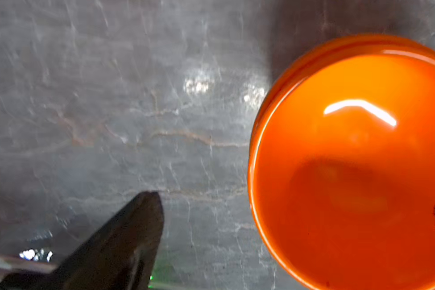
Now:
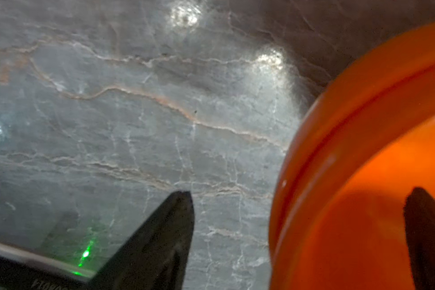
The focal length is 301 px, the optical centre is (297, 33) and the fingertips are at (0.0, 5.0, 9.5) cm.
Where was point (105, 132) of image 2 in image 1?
[155, 165]
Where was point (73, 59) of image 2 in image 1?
[131, 119]
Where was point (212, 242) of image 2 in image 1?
[239, 237]
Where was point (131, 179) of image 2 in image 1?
[176, 196]
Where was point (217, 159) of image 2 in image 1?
[230, 168]
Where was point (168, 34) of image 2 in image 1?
[185, 90]
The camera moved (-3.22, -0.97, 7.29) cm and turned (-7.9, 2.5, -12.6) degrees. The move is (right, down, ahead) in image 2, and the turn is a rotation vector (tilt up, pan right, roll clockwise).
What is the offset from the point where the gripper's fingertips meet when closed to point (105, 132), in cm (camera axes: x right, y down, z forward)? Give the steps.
Same point in image 1: (155, 165)
Lens distortion: small, but non-square pixels can throw off triangulation
Estimated depth ≈ 13.3 cm
Right of the camera ≈ -8.5 cm
Down from the camera ≈ 4.1 cm
Offset = (right, down, depth) - fingertips = (-8.5, 4.1, 13.3) - (0.0, 5.0, 9.5) = (-8.5, -0.9, 3.8) cm
Between the fingers? no
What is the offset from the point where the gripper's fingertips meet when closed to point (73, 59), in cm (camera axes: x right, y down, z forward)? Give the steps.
Same point in image 1: (131, 119)
Lens distortion: small
Corrected for the turn = (131, 119) rotated by (7.9, -2.5, 12.6) degrees = (107, 38)
Disparity in x = 107 - 73 = 34 px
Pixels from centre = 107 - 297 = -190 px
Depth = (focal length * move right - pixels from centre * move ahead) / disparity = (301 * (-3.22) - (-190) * 7.29) / 34 = (-969.22 - (-1385.1)) / 34 = 415.88 / 34 = 12.2 cm
Right of the camera = (x - centre x) * depth / focal length = (73 - 297) * 12.2 / 301 = -9.1 cm
Down from the camera = (y - centre y) * depth / focal length = (59 - 33) * 12.2 / 301 = 1.1 cm
Offset = (right, down, depth) - fingertips = (-9.1, 1.1, 12.2) - (0.0, 5.0, 9.5) = (-9.1, -3.9, 2.7) cm
Between the fingers? no
